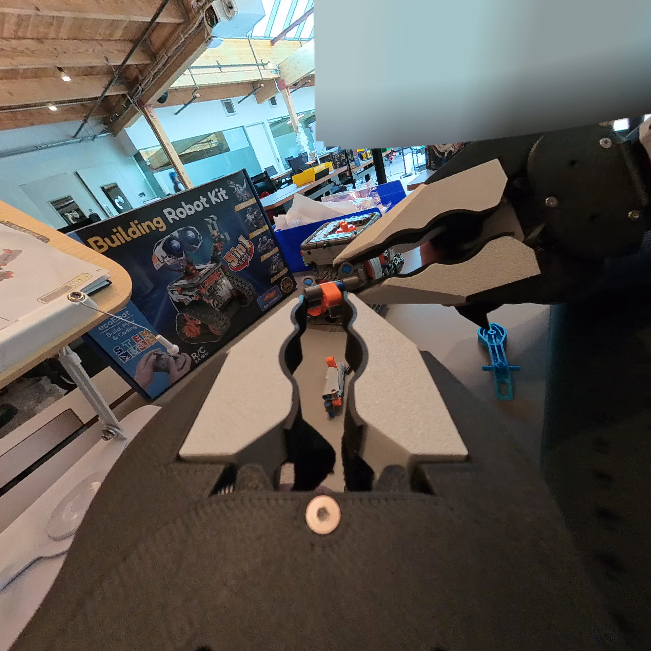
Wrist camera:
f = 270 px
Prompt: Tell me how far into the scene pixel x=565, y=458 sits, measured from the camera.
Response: About 16.5 cm.

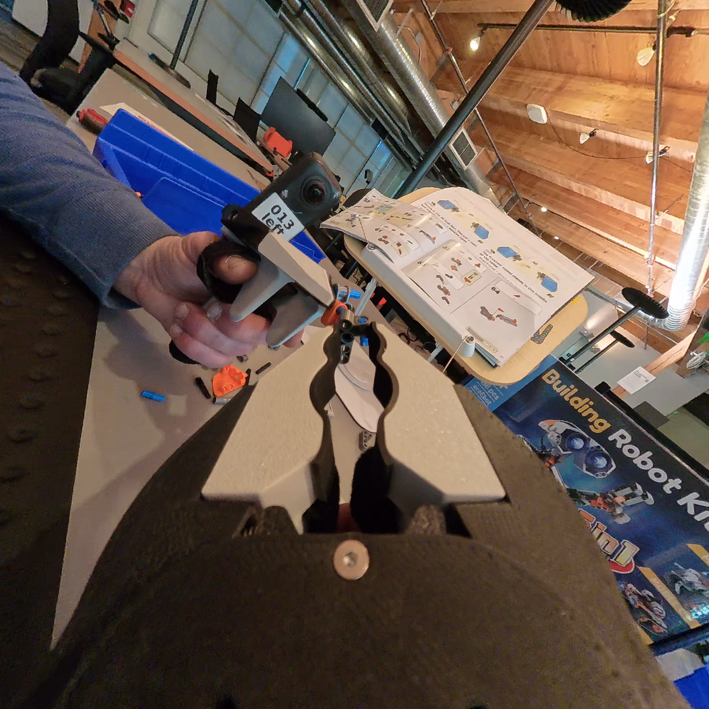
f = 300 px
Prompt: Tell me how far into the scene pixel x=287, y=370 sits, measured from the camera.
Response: About 10.0 cm.

